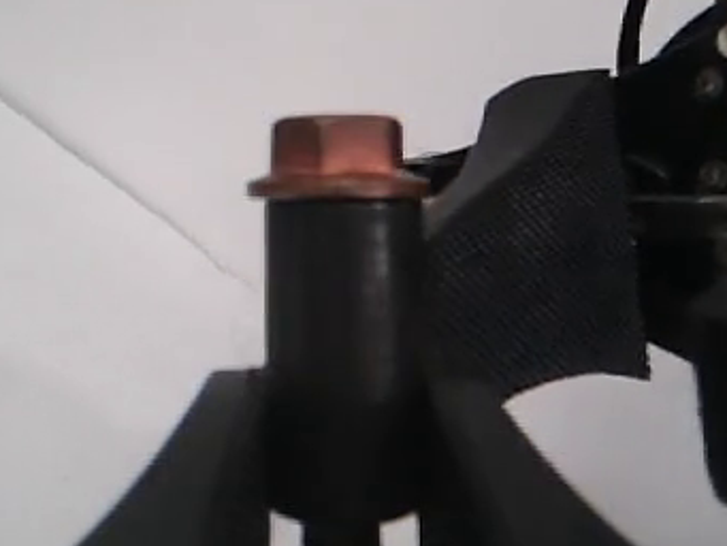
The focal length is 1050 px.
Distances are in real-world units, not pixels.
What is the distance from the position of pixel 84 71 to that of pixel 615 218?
657 millimetres

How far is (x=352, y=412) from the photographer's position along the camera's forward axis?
110 millimetres

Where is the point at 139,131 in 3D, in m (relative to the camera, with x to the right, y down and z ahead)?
(-0.167, -0.105, 0.774)

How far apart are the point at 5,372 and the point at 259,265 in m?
0.25

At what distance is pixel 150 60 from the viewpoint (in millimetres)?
754

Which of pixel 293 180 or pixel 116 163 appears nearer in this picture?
pixel 293 180

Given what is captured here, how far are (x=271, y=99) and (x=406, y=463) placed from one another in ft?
2.10

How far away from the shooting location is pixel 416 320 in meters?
0.11

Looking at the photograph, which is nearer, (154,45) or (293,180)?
(293,180)

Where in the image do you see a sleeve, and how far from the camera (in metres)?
(342, 340), 0.111 metres

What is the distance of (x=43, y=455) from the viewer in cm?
53.2

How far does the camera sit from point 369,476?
110 mm

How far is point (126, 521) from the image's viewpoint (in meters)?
0.09

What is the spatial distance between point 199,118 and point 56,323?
20.4cm

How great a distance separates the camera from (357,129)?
11.4 cm

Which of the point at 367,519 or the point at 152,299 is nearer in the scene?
the point at 367,519

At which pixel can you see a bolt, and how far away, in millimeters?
(333, 152), 113 millimeters

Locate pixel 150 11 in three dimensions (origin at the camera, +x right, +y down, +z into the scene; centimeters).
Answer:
(-15.4, -18.8, 74.1)

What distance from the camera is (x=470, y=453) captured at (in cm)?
9.7
